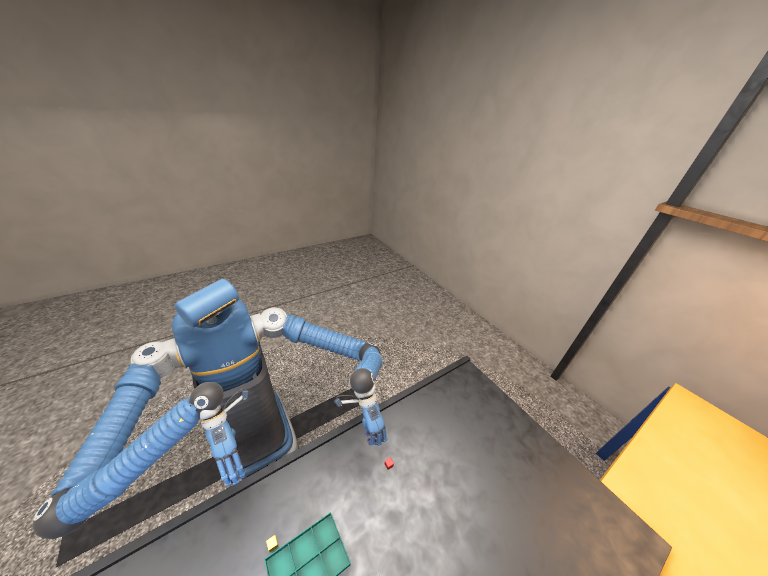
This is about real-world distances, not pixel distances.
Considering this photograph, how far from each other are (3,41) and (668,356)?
17.604 ft

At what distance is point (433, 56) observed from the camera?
2835 mm

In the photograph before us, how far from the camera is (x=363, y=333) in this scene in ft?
9.424

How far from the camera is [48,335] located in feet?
8.415

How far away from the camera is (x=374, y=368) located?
3.512 ft

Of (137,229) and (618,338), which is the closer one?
(618,338)

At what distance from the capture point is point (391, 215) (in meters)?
4.239

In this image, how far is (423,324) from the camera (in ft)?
10.010

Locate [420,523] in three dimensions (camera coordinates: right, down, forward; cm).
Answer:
(12.7, 82.1, 95.5)

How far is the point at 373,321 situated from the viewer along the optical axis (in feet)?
9.954

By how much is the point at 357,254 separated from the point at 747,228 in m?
3.652

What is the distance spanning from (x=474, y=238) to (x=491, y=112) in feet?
3.851

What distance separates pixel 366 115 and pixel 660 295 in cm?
376.8

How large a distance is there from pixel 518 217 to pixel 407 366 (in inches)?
67.76

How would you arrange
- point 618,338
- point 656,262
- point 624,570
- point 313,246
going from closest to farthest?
point 624,570, point 656,262, point 618,338, point 313,246

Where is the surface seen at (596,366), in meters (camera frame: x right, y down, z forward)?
(1.788, 0.660, 2.307)

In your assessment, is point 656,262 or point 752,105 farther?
point 656,262

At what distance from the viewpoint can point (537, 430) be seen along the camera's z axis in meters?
1.259

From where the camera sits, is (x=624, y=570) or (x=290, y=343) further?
(x=290, y=343)

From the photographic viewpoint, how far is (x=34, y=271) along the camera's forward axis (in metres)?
2.802

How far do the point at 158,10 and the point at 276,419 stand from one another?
353.2cm

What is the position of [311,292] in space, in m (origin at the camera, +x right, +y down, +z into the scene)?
(-0.895, 0.056, 3.385)

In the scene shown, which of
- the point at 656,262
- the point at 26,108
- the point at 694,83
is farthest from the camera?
the point at 26,108
